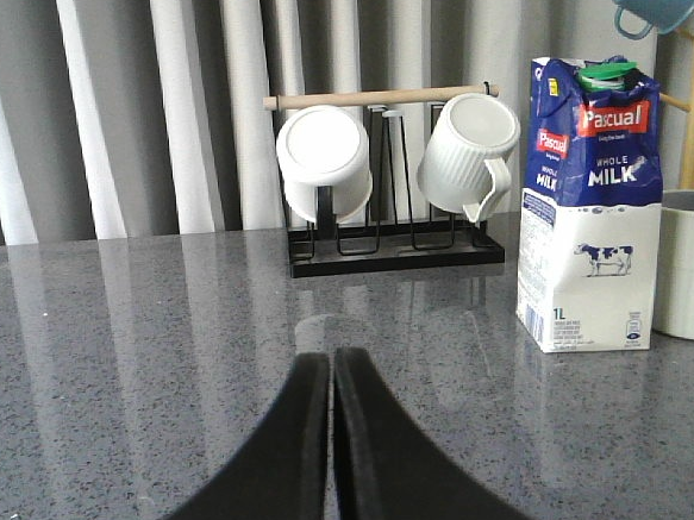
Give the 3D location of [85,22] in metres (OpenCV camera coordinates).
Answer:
(-0.301, -0.274, 0.668)

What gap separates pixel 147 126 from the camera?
741mm

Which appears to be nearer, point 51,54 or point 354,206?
point 354,206

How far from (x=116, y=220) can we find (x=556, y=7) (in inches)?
24.63

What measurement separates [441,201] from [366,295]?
5.19 inches

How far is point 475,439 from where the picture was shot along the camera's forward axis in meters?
0.33

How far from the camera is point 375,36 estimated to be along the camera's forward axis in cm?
72.6

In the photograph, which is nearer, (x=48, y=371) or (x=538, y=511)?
(x=538, y=511)

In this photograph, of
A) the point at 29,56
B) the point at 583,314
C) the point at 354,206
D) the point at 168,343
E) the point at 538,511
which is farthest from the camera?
the point at 29,56

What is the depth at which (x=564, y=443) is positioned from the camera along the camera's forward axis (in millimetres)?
325

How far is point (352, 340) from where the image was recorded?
0.45 meters

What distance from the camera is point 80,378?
0.41 meters

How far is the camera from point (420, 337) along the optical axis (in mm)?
452

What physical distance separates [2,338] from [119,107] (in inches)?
13.34

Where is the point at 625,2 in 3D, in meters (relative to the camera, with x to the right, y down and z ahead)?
(0.294, -0.272, 0.614)

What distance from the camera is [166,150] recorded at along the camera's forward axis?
2.504 feet

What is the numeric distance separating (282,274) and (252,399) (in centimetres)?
23.0

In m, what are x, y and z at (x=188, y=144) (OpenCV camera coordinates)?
(-0.198, -0.145, 0.728)

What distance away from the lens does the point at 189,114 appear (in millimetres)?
714

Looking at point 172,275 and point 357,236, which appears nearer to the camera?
point 172,275

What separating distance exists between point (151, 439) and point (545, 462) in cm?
22.1

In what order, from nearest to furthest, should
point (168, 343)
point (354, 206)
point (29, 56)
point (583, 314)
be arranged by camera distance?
point (583, 314) < point (168, 343) < point (354, 206) < point (29, 56)

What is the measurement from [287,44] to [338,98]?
144 mm
